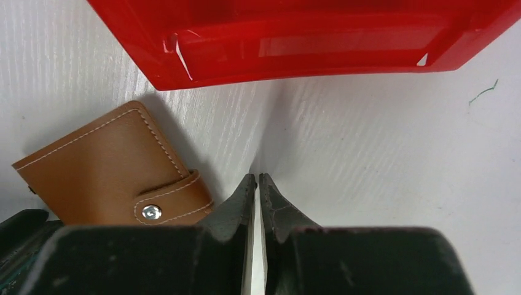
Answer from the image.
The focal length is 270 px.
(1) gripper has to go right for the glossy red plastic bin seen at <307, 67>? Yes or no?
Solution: Yes.
